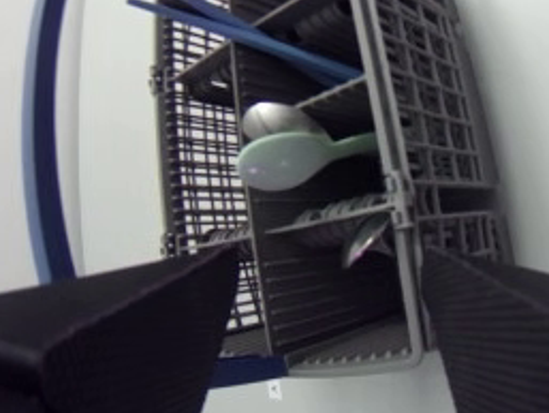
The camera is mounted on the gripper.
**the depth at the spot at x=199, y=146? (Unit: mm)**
292 millimetres.

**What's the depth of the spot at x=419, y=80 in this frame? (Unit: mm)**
188 millimetres.

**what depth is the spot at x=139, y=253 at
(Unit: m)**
0.530 metres.

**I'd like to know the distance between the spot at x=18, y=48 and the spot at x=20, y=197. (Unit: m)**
0.226 metres.

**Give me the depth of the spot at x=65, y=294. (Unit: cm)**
6.8 centimetres.

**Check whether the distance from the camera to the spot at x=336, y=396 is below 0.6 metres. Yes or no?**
Yes.

